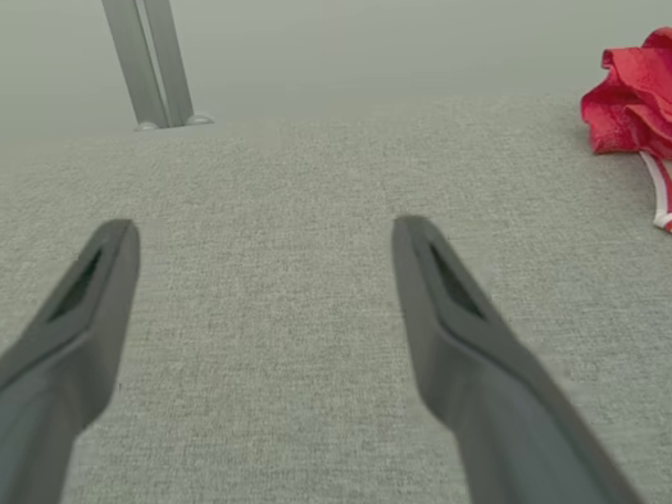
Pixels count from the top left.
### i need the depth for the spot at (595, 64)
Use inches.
Roughly 30.8 inches

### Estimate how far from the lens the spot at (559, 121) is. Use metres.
Roughly 0.412 metres

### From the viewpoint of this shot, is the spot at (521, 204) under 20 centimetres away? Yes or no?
No

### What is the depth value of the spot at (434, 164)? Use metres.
Roughly 0.374 metres

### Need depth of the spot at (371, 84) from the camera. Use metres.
Roughly 0.779 metres

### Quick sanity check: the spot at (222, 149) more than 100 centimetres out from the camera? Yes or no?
No

